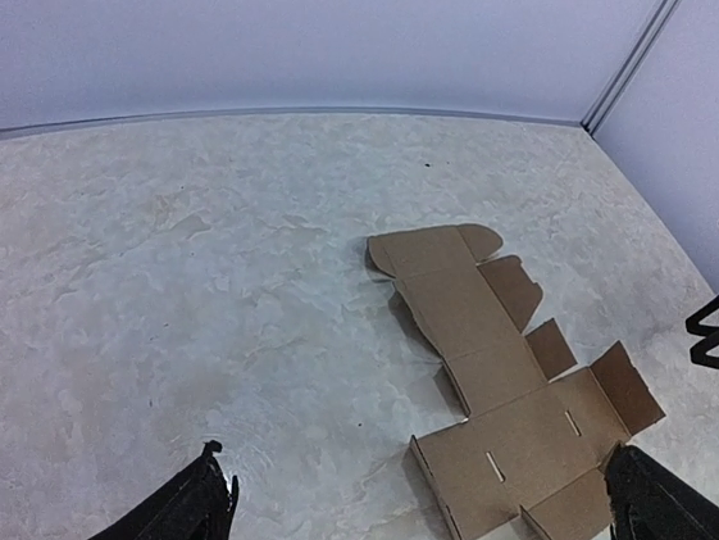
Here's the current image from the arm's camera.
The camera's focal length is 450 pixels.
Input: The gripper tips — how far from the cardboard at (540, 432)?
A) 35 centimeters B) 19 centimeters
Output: A) 35 centimeters
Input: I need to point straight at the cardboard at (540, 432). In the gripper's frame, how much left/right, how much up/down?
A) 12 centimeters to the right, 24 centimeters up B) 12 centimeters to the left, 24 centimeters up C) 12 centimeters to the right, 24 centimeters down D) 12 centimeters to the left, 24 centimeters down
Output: C) 12 centimeters to the right, 24 centimeters down
